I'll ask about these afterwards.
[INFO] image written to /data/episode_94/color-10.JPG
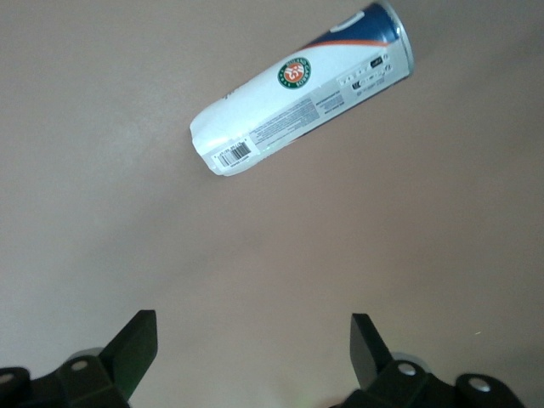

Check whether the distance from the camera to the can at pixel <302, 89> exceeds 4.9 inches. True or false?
true
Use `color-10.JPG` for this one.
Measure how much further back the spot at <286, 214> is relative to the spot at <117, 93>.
2.6 inches
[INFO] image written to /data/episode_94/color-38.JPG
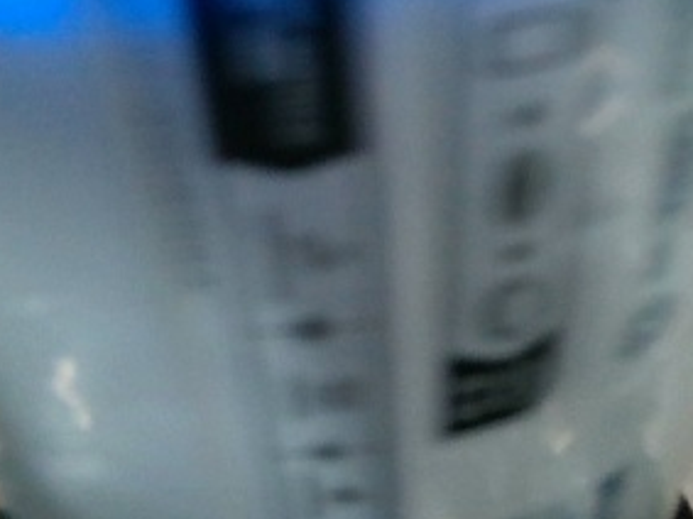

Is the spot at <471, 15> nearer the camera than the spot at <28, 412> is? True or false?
true
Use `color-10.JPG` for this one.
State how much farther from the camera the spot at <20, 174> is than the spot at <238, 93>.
3.9 inches
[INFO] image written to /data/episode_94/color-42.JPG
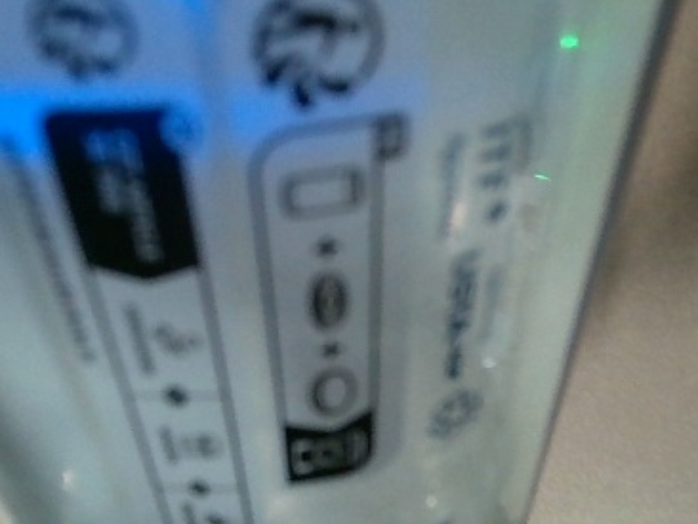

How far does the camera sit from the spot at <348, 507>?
2.4 inches
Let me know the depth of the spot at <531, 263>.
2.4 inches
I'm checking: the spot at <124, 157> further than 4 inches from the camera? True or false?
false
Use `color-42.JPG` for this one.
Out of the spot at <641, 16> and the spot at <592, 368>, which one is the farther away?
the spot at <592, 368>
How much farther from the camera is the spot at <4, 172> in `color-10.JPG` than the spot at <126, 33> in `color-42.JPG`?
14.5 inches
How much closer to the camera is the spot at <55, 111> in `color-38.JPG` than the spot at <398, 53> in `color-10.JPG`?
7.1 inches
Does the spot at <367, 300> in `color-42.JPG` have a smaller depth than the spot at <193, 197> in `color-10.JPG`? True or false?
true
